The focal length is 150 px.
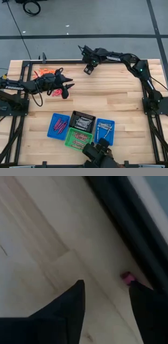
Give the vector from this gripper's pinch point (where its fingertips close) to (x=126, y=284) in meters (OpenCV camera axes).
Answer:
(0.015, 0.000, 0.011)

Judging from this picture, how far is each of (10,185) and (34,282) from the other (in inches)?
2.85

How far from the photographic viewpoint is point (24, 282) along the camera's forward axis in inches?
4.55

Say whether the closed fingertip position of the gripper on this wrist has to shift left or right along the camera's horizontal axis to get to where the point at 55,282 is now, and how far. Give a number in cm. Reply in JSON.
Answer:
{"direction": "left", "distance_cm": 4.0}

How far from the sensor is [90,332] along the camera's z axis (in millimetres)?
120

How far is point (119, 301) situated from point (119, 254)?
0.038 metres

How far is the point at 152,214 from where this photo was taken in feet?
0.335

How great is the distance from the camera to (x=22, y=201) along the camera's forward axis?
0.370 ft

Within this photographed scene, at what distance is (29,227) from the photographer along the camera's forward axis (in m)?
0.114

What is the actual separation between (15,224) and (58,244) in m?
0.034

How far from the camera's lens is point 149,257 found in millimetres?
104

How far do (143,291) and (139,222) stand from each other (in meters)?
0.047

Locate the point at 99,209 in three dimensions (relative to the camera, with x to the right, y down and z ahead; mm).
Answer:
(12, -39, 116)

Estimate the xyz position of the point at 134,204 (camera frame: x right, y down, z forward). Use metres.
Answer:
(0.034, -0.037, 0.099)

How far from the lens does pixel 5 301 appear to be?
0.115m

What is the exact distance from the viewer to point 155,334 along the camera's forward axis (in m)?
0.068

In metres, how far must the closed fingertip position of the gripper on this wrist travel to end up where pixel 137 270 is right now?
0.029

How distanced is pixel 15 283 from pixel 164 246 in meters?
0.111

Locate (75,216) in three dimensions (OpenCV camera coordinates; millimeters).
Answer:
(-6, -33, 116)

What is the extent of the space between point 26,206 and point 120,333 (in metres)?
0.123

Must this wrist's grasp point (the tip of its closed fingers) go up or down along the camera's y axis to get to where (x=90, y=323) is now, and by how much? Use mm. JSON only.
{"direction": "down", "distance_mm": 31}

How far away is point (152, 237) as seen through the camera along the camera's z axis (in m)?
0.101
